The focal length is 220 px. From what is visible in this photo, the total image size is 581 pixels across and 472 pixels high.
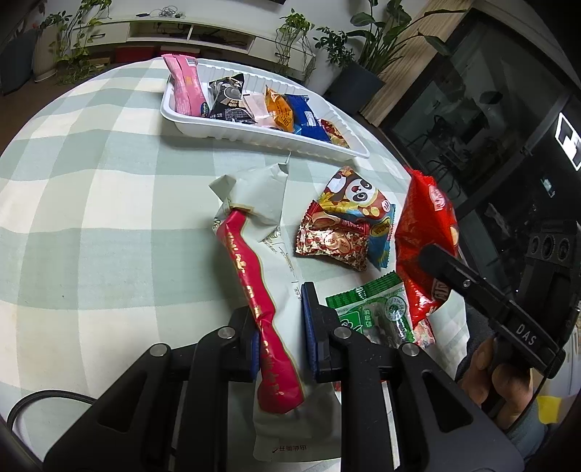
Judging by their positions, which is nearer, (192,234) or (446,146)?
(192,234)

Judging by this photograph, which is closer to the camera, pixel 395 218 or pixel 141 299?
pixel 141 299

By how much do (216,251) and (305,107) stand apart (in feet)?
0.792

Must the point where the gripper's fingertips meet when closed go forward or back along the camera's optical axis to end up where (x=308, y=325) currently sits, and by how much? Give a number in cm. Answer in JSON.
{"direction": "back", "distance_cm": 4.4}

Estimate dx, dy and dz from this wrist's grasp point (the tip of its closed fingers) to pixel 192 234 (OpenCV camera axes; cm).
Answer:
(-6.4, -3.4, 1.9)

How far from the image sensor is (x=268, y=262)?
10.8cm

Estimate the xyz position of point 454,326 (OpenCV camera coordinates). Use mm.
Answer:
(229, 126, 217)

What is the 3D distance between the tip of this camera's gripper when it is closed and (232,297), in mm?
34

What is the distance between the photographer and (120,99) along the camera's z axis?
0.597 feet

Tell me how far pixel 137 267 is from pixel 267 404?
10.8cm

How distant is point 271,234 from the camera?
0.388ft

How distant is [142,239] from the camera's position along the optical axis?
12.8 centimetres

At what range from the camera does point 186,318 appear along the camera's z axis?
11.7cm

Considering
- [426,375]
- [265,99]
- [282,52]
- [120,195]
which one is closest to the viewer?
[426,375]

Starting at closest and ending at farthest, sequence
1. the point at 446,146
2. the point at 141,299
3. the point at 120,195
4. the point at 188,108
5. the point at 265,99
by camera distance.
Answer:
1. the point at 141,299
2. the point at 120,195
3. the point at 188,108
4. the point at 265,99
5. the point at 446,146

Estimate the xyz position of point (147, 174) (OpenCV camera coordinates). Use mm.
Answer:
(-112, -48, 155)

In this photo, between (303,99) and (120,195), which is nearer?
(120,195)

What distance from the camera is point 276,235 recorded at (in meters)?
0.120

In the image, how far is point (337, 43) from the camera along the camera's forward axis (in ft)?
4.612

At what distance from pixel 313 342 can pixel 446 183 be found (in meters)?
2.888

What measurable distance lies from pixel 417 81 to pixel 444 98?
0.530 m

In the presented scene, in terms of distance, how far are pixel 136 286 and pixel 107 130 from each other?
0.163 meters

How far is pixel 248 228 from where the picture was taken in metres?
0.112

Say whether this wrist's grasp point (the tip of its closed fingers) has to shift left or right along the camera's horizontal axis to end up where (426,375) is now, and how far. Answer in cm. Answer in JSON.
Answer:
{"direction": "right", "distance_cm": 4.6}

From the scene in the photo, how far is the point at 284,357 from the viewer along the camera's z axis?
7.9 cm

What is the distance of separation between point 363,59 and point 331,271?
227.2cm

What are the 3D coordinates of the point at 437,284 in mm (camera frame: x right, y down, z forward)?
(103, 35, 122)
